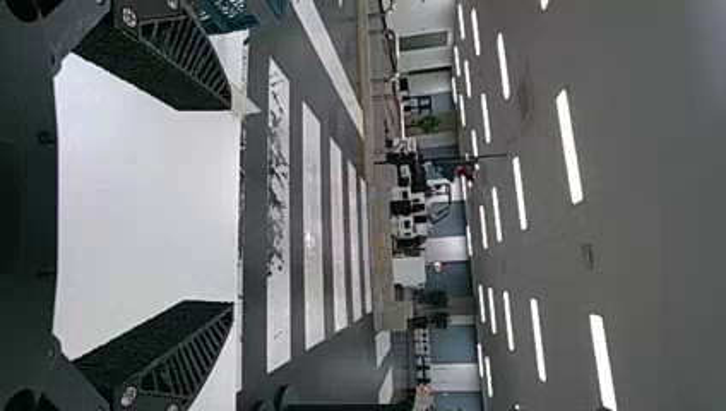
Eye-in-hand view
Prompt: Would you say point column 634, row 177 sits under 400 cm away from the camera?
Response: yes

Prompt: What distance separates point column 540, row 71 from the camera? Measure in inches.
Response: 195.8 in

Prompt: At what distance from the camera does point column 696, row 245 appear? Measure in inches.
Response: 89.3 in

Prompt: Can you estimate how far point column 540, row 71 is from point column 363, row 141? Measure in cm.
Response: 311.0 cm

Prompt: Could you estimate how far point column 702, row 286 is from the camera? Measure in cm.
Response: 223.7 cm

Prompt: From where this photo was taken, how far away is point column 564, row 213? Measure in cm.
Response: 446.2 cm

